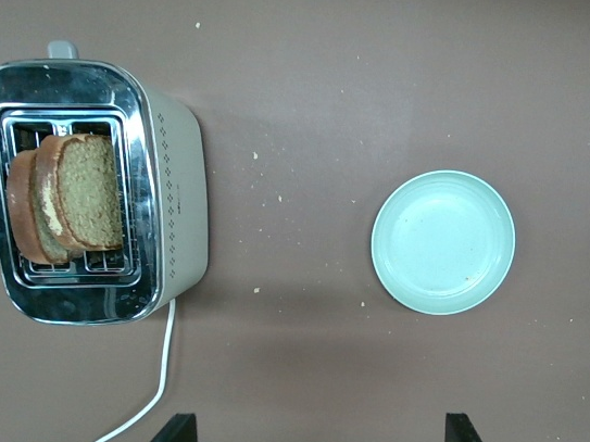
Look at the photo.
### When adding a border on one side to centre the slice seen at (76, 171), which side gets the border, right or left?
left

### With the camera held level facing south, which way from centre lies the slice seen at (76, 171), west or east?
east

